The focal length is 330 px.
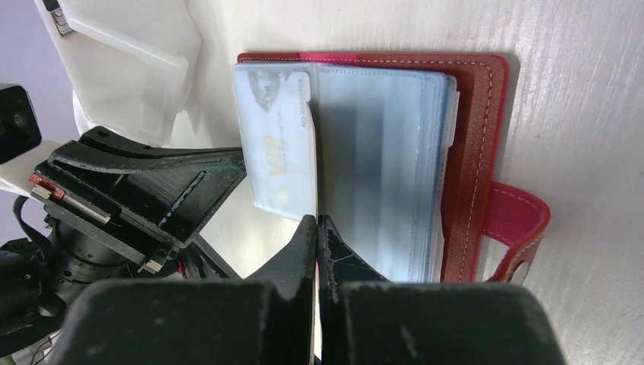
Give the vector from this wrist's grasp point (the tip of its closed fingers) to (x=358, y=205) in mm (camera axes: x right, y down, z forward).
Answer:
(20, -6, 12)

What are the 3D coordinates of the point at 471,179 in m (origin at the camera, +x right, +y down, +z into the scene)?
(0.054, -0.002, 0.117)

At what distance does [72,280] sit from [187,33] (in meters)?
0.200

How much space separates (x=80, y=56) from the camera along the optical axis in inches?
11.45

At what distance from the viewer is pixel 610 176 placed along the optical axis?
0.088 metres

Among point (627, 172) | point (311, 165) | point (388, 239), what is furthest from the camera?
point (311, 165)

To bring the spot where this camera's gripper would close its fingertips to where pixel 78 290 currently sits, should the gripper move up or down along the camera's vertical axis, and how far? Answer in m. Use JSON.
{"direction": "down", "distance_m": 0.063}

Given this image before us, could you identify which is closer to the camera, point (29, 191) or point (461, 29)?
point (461, 29)

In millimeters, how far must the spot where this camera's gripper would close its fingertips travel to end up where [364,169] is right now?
32

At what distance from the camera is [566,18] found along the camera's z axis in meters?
0.084

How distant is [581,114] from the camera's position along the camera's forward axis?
88 millimetres

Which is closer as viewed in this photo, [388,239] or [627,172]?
[627,172]

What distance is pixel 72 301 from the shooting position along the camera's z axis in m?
0.248

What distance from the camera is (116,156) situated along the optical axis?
0.728ft

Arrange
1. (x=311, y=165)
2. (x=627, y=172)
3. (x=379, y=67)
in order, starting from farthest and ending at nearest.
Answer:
(x=311, y=165), (x=379, y=67), (x=627, y=172)

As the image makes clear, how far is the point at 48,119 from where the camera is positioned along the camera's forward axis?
608mm

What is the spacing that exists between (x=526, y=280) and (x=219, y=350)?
4.71 inches

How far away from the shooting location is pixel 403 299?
33 mm

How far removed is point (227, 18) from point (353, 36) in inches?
4.34

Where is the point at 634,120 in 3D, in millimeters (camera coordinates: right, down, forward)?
(78, -16, 81)

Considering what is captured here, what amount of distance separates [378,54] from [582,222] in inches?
3.52

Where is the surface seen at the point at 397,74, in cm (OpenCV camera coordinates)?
(2.8, -4.0, 12.0)

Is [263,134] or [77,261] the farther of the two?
[77,261]

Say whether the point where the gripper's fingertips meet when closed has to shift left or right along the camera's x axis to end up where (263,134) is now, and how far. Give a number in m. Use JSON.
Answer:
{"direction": "left", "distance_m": 0.031}

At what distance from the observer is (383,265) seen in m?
0.159

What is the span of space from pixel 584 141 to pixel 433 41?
0.056m

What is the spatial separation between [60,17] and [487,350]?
37.2 centimetres
